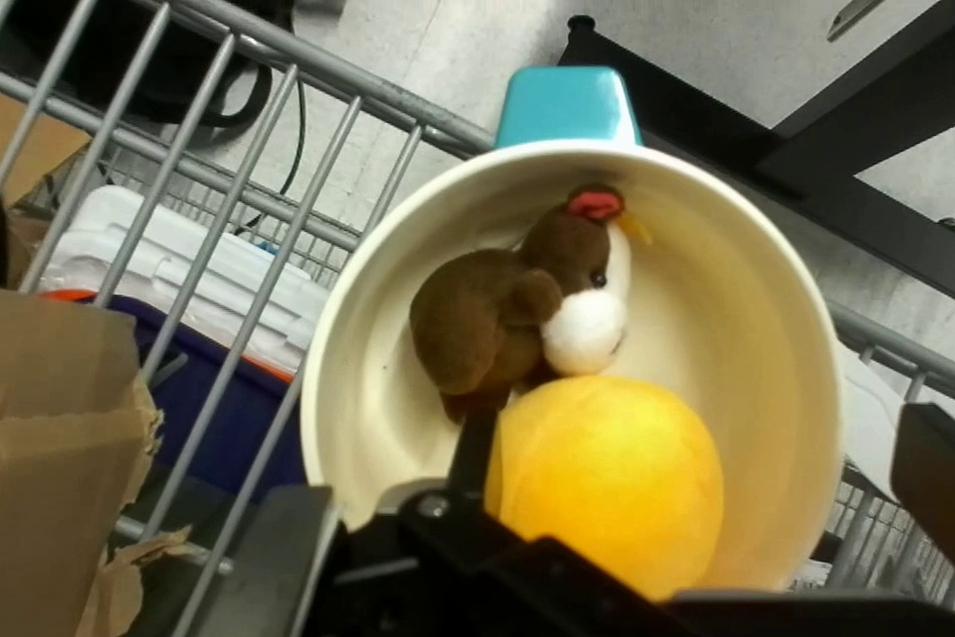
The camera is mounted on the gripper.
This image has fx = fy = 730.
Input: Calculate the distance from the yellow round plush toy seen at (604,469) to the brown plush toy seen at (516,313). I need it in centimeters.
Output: 4.3
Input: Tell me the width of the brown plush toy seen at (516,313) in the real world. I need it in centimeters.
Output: 3.7
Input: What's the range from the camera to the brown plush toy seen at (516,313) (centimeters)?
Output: 17.6
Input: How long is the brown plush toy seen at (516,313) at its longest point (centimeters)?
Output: 6.1
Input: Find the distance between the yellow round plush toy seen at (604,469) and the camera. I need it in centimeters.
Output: 16.3
